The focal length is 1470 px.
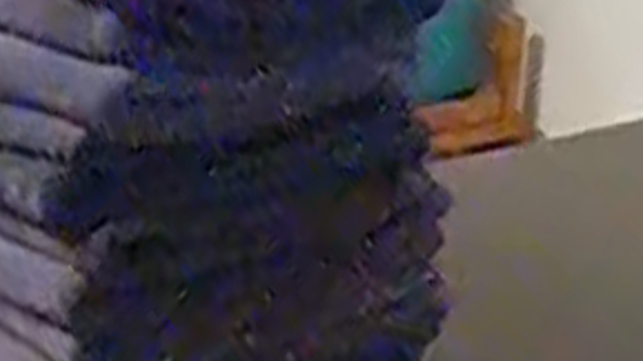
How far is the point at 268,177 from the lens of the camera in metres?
0.55

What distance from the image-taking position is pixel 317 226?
1.865ft

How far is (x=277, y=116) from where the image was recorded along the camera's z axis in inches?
21.26

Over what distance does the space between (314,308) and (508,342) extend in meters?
0.55

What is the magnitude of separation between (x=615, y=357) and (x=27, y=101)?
28.85 inches

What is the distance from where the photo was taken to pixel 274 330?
22.43 inches

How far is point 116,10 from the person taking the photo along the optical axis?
46.2cm

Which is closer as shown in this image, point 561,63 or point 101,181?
point 101,181

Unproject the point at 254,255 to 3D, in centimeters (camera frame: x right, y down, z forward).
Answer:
(-2.5, 2.8, 55.4)

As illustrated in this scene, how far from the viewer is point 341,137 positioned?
0.57 meters

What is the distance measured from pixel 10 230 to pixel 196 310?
0.08m

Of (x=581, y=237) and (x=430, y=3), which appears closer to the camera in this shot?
(x=430, y=3)

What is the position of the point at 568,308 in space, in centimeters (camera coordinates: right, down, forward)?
(17.8, 9.3, 110.0)

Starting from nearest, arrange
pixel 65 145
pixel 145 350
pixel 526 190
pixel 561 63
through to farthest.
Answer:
pixel 65 145 < pixel 145 350 < pixel 526 190 < pixel 561 63

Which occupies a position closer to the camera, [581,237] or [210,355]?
[210,355]

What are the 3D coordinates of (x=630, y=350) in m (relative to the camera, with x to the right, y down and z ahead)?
(0.229, 0.126, 1.135)

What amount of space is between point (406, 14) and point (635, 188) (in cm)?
56.3

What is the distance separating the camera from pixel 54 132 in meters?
0.47

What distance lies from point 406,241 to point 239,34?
5.17 inches

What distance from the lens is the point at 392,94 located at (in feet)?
1.89

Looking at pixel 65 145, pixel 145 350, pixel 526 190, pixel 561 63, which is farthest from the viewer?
pixel 561 63

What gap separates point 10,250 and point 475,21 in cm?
189.6

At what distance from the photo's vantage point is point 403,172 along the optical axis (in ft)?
1.94
